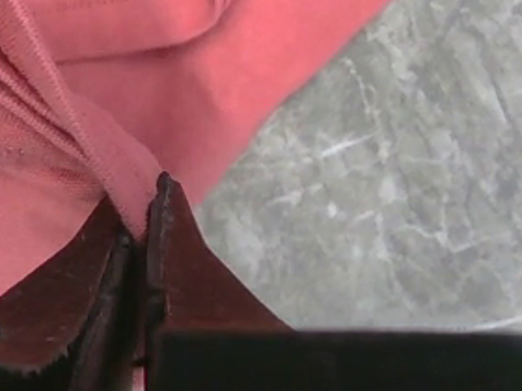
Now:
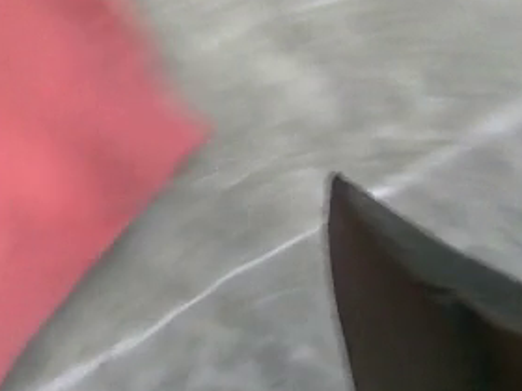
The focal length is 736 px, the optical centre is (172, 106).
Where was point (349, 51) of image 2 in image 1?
out of view
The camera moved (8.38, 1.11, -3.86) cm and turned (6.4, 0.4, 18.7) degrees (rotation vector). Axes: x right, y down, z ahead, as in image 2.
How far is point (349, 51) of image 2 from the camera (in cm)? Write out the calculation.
In image 1: out of view, so can't triangulate
Estimated depth ≈ 28.3 cm
